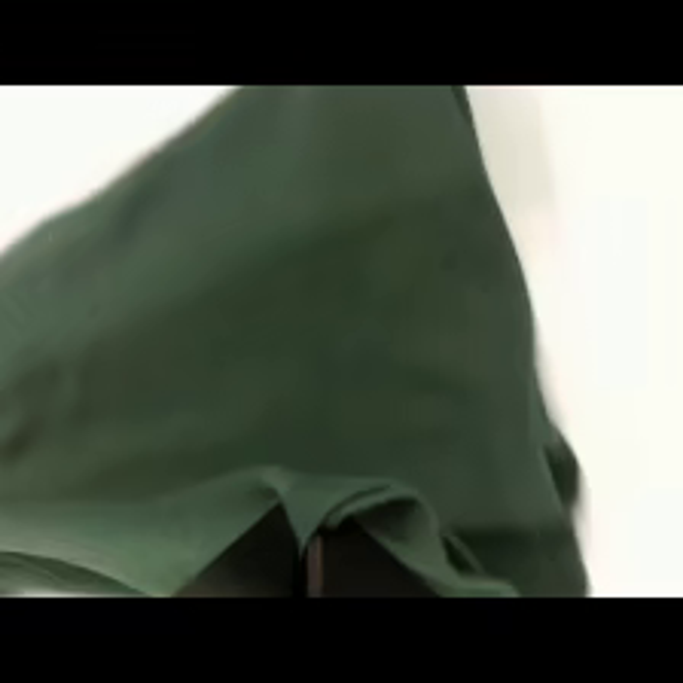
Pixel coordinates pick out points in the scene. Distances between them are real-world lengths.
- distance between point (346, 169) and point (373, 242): 24 mm.
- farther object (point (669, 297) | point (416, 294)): Point (416, 294).
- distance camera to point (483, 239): 208 mm.
